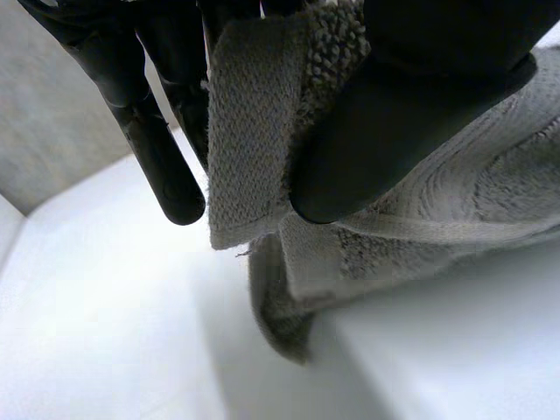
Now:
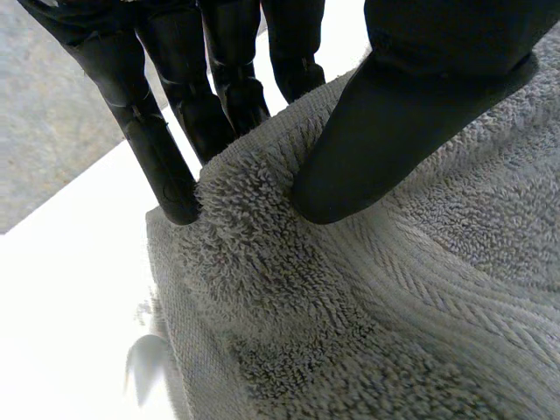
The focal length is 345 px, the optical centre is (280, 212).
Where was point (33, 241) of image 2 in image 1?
[104, 191]
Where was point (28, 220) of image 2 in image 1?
[101, 174]
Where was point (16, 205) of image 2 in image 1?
[95, 161]
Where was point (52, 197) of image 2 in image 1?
[120, 160]
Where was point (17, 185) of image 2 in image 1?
[98, 146]
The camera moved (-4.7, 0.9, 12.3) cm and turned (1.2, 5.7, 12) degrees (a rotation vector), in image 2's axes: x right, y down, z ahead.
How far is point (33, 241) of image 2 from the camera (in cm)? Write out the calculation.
In image 1: (104, 191)
Lens distortion: small
Without the rotation = (104, 191) rotated by (-1.2, -5.7, -12) degrees = (59, 240)
Parallax in x = 59 - 33 = 26 px
Pixels from centre = 59 - 280 = -221 px
Depth = (focal length × move right - pixels from centre × move ahead) / parallax = (345 × (-4.7) - (-221) × 12.3) / 26 = (-1621.5 - (-2718.3)) / 26 = 1096.8 / 26 = 42.2 cm
